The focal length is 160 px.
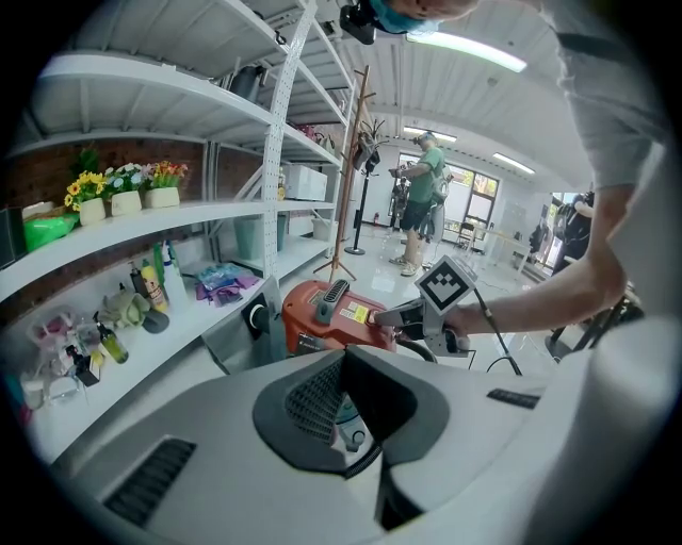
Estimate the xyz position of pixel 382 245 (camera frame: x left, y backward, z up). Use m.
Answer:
(-0.695, -2.799, 0.489)

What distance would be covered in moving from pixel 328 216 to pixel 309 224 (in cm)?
32.6

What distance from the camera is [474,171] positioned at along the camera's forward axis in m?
3.632

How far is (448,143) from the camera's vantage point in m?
3.211

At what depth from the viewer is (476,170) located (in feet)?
11.576

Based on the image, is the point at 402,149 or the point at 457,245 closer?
the point at 402,149

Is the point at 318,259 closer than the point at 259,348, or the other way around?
the point at 259,348

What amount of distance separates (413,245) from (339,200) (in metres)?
1.308

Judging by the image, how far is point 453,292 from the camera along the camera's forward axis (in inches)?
7.81

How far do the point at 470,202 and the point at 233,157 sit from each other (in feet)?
19.385

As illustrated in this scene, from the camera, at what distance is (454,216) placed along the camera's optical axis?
171.97 inches

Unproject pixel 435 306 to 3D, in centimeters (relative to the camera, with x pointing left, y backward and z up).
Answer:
(-13.3, -21.1, -4.8)

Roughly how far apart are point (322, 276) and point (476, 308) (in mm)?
1262

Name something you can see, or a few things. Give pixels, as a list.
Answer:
- red vacuum (335, 314)

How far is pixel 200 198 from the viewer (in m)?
0.808

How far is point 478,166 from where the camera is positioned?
342.1 centimetres

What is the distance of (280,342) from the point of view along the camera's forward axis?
32.1 cm

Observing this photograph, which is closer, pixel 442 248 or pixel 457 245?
pixel 442 248
